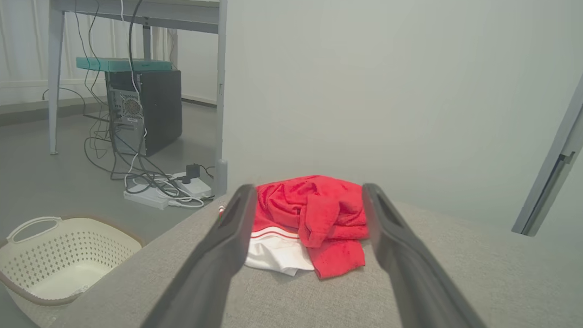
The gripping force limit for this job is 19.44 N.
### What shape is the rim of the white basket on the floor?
Rounded, like an oval

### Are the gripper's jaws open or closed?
Open

### From the camera, how far is the surface at (x=189, y=223)? Answer in inches. Leave out the unit.
15.8

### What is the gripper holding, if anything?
Nothing

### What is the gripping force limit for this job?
19.44 N

